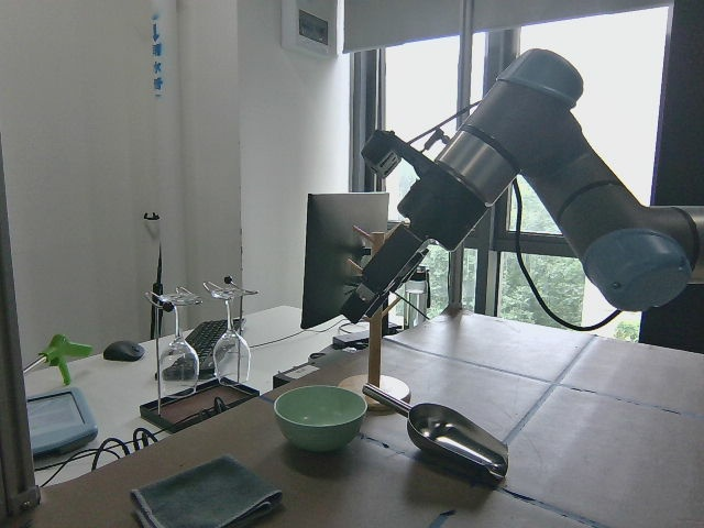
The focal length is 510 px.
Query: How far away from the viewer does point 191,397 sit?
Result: 110.6 centimetres.
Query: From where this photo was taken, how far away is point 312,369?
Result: 112.9 centimetres.
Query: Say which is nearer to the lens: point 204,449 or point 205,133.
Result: Point 204,449.
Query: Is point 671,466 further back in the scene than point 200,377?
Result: No.
